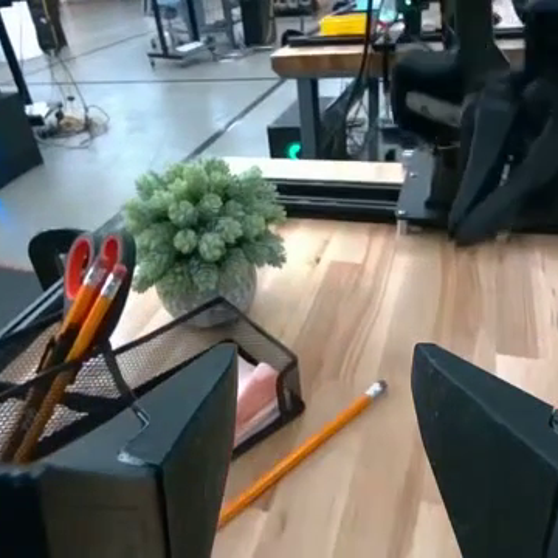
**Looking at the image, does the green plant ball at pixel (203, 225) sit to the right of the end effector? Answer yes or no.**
no

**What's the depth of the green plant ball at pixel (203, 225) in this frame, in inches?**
around 16.0 inches

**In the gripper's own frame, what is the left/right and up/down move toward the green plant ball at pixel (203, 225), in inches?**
left by 3.2 inches, down by 1.6 inches

